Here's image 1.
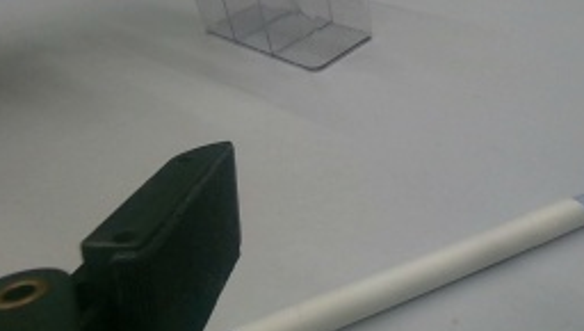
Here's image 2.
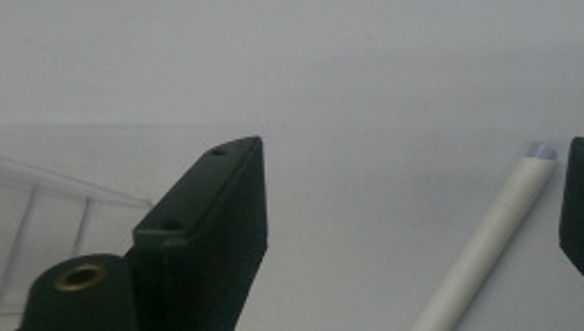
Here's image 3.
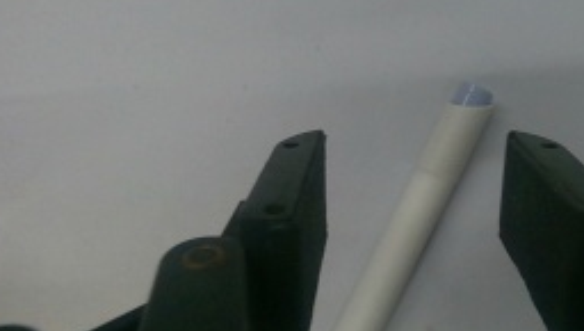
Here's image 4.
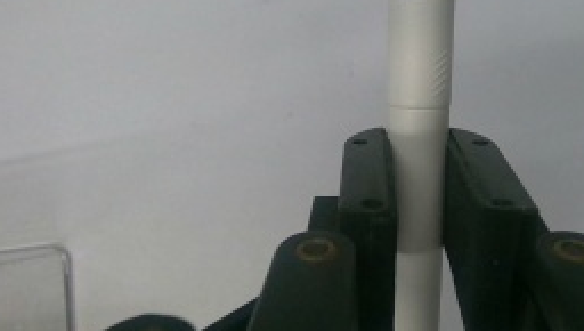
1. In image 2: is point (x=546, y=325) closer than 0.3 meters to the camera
yes
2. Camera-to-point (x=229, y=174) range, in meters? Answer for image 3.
0.170
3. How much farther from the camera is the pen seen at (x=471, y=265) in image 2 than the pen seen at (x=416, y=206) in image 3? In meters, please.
0.035
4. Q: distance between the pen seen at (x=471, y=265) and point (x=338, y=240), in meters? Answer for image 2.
0.057
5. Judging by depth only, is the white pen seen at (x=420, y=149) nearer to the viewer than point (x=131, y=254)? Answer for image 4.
yes
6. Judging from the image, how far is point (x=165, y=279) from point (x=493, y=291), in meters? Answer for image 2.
0.144
